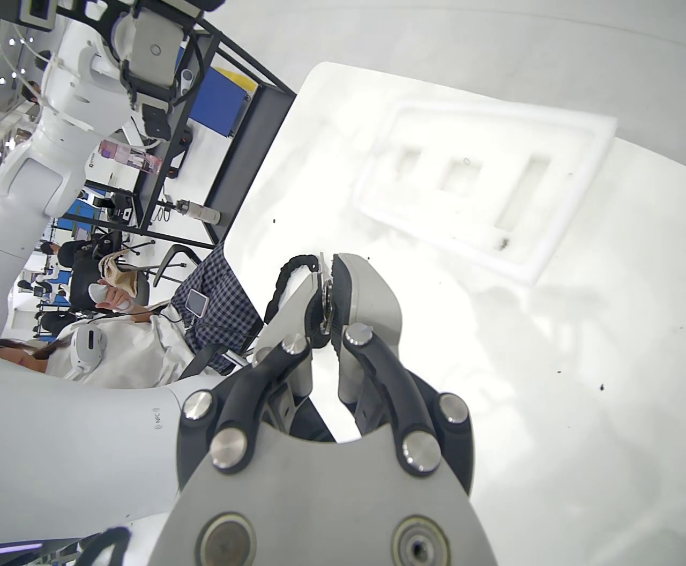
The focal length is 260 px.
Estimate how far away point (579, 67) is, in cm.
77.1
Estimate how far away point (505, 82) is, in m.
0.922
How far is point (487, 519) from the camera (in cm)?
30.3
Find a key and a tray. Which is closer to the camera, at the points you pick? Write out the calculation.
Key: pixel (323, 291), depth ≈ 11.7 cm
Tray: pixel (579, 177), depth ≈ 26.7 cm
Comparison: 11.7 < 26.7
Closer to the camera: key
